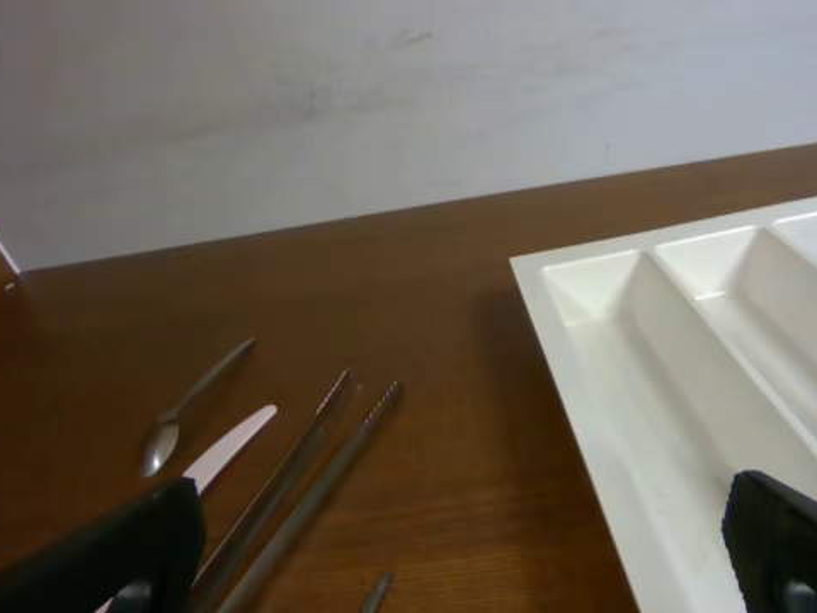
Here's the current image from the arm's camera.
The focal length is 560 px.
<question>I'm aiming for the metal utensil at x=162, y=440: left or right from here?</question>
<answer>left</answer>
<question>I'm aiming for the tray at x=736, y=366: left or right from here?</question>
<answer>right</answer>
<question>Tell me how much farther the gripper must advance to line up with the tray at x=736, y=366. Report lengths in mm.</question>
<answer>171</answer>
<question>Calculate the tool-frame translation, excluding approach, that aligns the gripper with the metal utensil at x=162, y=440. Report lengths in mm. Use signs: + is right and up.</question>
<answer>[-199, -162]</answer>
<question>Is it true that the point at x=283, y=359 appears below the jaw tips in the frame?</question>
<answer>no</answer>
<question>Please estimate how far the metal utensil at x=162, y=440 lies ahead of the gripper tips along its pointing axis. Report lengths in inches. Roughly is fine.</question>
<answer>8</answer>
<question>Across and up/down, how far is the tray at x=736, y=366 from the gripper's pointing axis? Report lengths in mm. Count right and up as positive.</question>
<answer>[138, -80]</answer>
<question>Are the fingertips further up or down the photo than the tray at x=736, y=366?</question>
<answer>down</answer>
